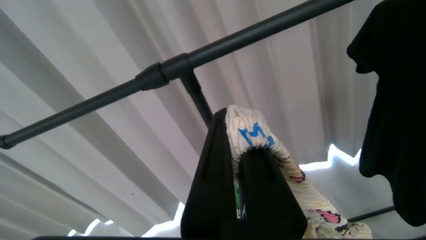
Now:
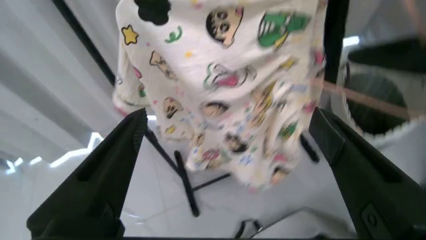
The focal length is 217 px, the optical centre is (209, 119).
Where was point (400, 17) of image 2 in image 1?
out of view
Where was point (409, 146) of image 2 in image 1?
out of view
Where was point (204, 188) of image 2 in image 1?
out of view
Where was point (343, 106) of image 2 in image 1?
out of view
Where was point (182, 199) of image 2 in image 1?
out of view
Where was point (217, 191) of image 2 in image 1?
out of view
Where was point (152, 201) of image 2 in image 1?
out of view
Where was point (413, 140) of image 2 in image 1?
out of view
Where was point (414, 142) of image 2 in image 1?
out of view
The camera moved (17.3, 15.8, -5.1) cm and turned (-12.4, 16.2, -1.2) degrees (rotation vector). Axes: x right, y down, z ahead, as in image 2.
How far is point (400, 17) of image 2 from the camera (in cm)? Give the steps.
In image 1: out of view, so can't triangulate
Depth by eye ≈ 134.3 cm
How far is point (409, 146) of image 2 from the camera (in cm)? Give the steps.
In image 1: out of view, so can't triangulate
Depth by eye ≈ 116.1 cm
